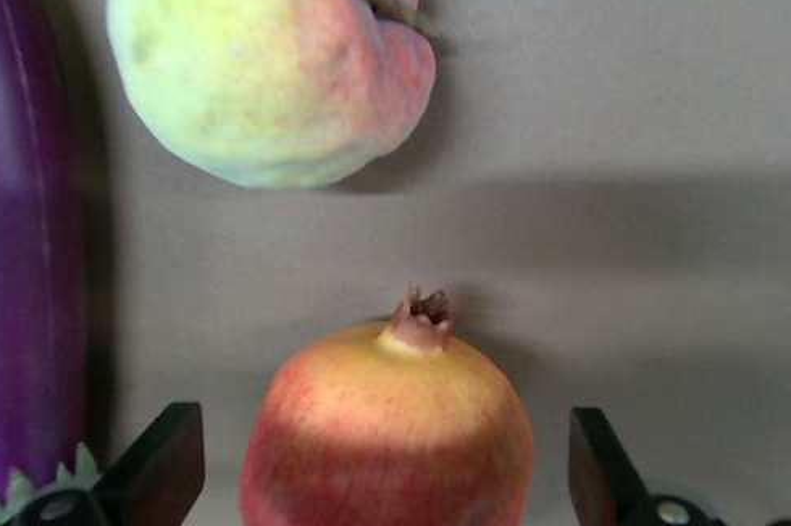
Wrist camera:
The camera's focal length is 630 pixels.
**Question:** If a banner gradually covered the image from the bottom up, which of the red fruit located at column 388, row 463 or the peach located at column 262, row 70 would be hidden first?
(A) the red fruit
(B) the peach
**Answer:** A

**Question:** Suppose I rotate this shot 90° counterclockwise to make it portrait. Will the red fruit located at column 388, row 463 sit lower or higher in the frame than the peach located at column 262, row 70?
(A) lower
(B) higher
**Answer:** B

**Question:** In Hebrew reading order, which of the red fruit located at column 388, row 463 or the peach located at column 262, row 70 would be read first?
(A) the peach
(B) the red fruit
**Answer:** B

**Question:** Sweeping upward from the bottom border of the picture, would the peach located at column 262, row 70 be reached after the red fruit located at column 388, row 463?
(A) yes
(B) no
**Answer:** A

